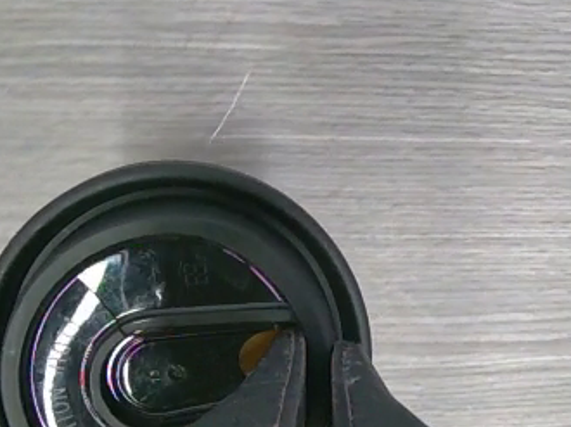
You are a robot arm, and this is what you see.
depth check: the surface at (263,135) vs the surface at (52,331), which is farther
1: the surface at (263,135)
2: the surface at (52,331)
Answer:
1
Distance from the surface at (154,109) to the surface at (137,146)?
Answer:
1.5 cm
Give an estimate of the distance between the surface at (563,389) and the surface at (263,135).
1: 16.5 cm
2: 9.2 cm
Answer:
1
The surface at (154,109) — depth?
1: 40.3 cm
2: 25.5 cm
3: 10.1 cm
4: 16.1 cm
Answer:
2
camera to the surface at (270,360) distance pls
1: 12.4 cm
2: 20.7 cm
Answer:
1
